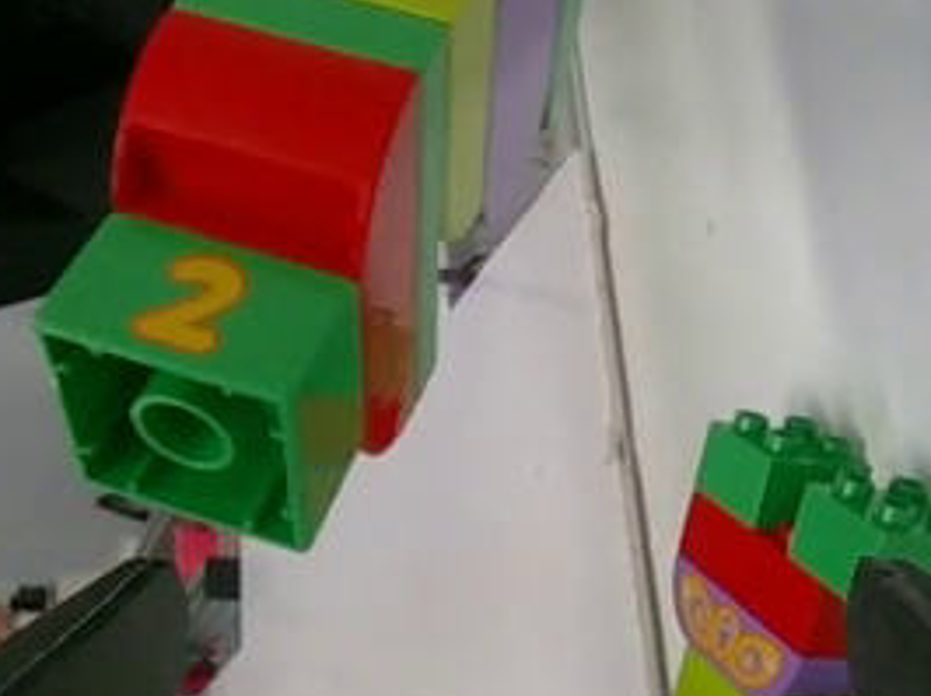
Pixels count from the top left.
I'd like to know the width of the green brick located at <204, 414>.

4.0 cm

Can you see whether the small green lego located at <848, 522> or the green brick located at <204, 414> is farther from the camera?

The small green lego

